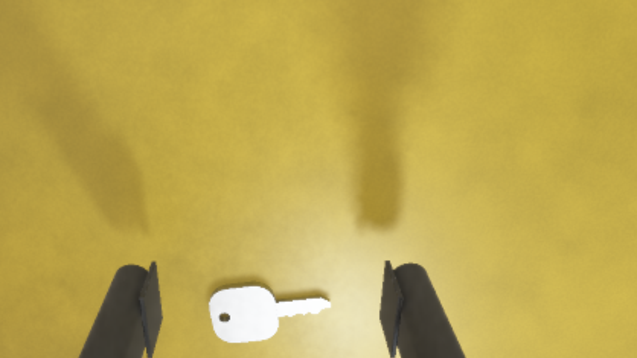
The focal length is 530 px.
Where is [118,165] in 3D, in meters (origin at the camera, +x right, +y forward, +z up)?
(-0.061, 0.153, 0.004)

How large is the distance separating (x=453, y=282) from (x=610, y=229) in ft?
0.165

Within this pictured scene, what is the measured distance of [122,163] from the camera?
0.503 ft

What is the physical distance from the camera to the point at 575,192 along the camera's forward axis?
17.0 centimetres

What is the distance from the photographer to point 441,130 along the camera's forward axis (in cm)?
15.8

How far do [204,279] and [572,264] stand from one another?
11.9 centimetres

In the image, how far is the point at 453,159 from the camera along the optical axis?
0.532ft

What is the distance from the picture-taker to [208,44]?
0.142 m

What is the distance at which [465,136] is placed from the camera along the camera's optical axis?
15.9 centimetres

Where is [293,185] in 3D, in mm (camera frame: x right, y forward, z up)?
(-8, 161, -2)

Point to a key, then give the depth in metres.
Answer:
[255, 310], 0.174 metres

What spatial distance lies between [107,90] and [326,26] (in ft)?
0.210

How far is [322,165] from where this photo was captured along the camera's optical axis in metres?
0.159

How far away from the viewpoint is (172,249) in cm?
16.6
